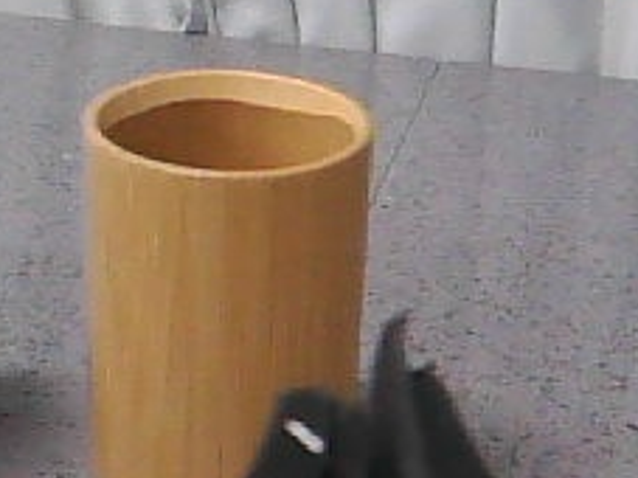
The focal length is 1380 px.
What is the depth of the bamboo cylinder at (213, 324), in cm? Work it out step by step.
Real size ~ 7.4 cm
Edges: (91, 324), (358, 324)
Apparent size = 358 - 91 = 267 px
Distance from the camera = focal length * real size / apparent size = 1380 * 7.4 / 267 = 38.2 cm
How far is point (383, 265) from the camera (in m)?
0.581
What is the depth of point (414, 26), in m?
0.822
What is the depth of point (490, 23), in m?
0.814
